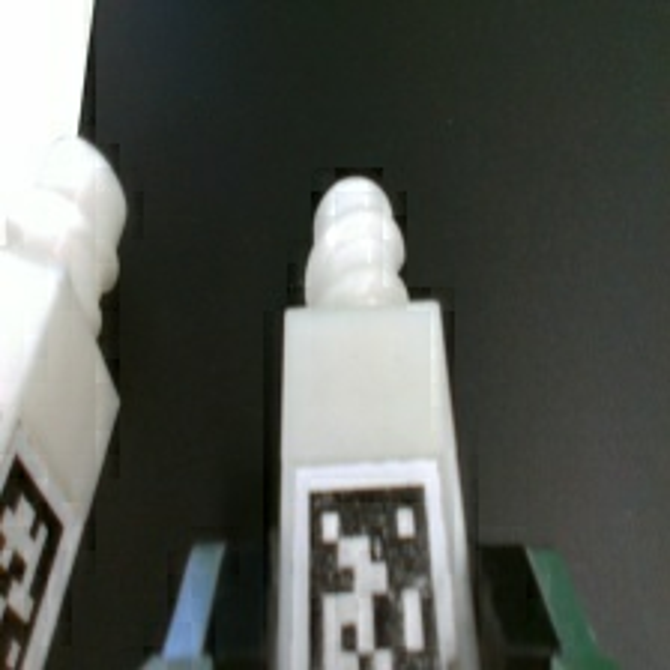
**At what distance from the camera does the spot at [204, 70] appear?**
Approximately 16.5 cm.

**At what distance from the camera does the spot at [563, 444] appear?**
Approximately 11.7 cm.

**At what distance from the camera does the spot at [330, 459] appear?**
Approximately 7.2 cm.

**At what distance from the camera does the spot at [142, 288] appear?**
Approximately 13.5 cm.

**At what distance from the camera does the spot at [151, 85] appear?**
Approximately 16.3 cm.

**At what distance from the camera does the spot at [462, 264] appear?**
Approximately 13.6 cm.

